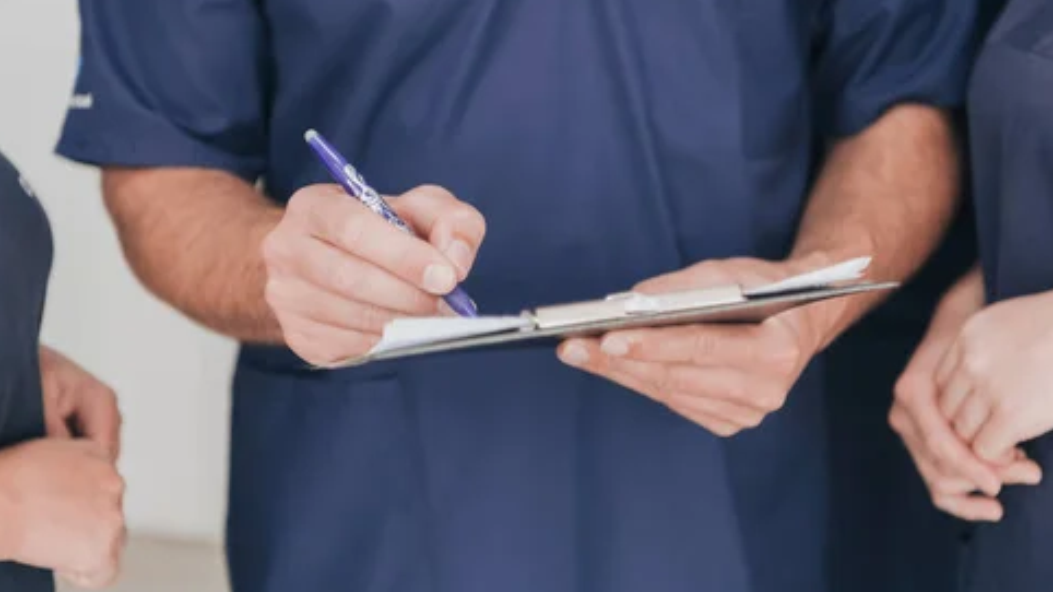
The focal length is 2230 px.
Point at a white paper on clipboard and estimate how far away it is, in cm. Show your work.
Location: (529, 324)
Opposite edges: (363, 359), (870, 263)
Span in the image = sqrt((870 - 363)^2 + (359 - 263)^2) = 516 px
Physical span: about 26.0 cm
Depth = focal length * physical span / span in the image = 2230 * 26.0 / 516 = 112.4 cm
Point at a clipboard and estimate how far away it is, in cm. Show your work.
Location: (619, 315)
Opposite edges: (322, 368), (894, 285)
Span in the image = sqrt((894 - 322)^2 + (368 - 285)^2) = 578 px
Physical span: about 30.3 cm
Depth = focal length * physical span / span in the image = 2230 * 30.3 / 578 = 116.9 cm
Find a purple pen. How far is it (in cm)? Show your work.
Location: (376, 206)
Opposite edges: (309, 129), (475, 315)
Span in the image = sqrt((475 - 309)^2 + (315 - 129)^2) = 249 px
Physical span: about 13.4 cm
Depth = focal length * physical span / span in the image = 2230 * 13.4 / 249 = 120.0 cm
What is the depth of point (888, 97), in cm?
156.5
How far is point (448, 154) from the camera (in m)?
1.458
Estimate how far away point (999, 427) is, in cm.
138.4
